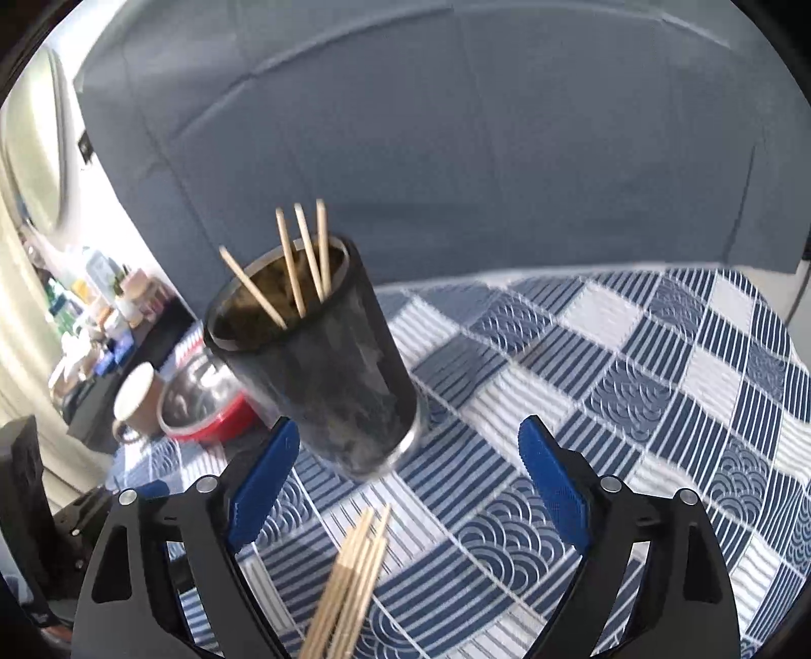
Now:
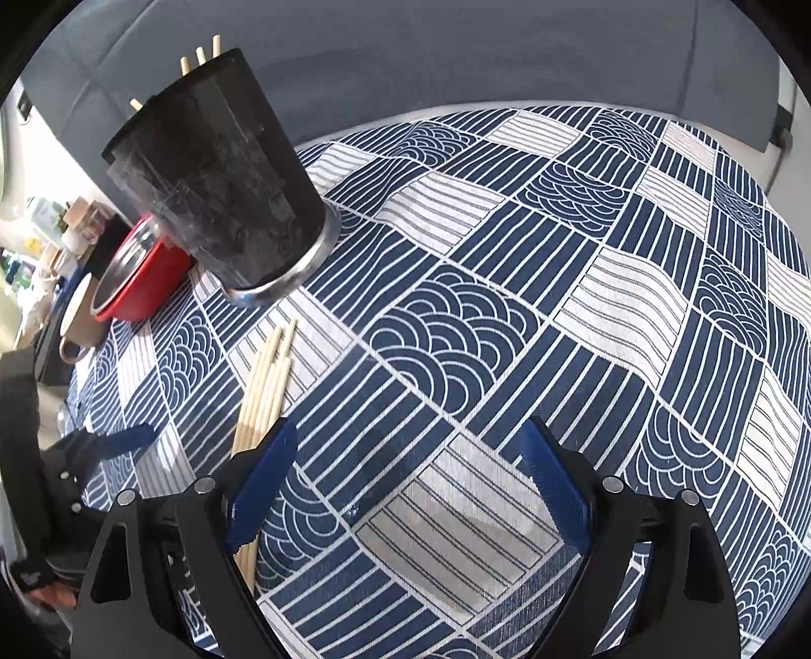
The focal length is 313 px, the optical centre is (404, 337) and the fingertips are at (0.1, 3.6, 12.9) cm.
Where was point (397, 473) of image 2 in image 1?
[471, 627]
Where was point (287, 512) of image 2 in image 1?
[378, 647]
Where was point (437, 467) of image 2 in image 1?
[500, 625]
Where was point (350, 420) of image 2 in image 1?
[439, 592]
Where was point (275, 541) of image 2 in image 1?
out of view
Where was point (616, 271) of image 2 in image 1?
[651, 479]
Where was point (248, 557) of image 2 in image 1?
out of view
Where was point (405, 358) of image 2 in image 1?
[485, 550]
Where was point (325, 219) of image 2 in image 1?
[418, 411]
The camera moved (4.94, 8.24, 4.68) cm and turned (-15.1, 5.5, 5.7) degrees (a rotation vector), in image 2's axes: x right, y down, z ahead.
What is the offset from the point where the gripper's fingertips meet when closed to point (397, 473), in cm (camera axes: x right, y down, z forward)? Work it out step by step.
In image 1: (471, 627)
Lens distortion: too large to triangulate
Depth: about 13.9 cm
Right of the camera: about -0.3 cm
Down from the camera: about 6.4 cm
From the fingertips = (right, down, depth) - fingertips = (-0.3, 6.4, 13.9) - (0.1, 3.6, 12.9) = (-0.4, 2.8, 1.0) cm
Would closing now pinch that exact spot? no
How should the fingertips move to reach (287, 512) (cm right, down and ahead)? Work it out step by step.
In image 1: (378, 647)
Lens distortion: too large to triangulate
Depth: about 14.0 cm
Right of the camera: about -6.3 cm
Down from the camera: about 9.4 cm
From the fingertips = (right, down, depth) - fingertips = (-6.3, 9.4, 14.0) - (0.1, 3.6, 12.9) = (-6.4, 5.8, 1.1) cm
Would closing now pinch that exact spot? no
